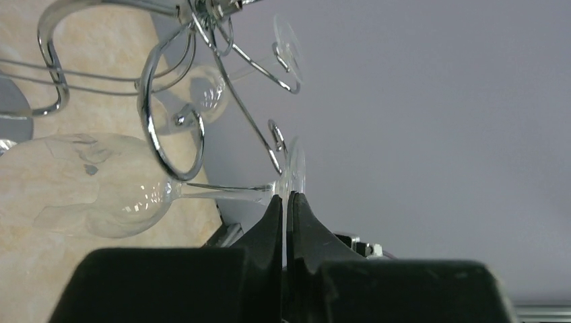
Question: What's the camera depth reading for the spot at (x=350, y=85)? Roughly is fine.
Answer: 623 mm

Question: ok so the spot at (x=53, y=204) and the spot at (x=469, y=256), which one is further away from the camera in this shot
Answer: The spot at (x=469, y=256)

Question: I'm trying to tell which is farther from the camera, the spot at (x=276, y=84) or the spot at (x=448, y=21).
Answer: The spot at (x=276, y=84)

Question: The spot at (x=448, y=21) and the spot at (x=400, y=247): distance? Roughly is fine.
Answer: 504 mm

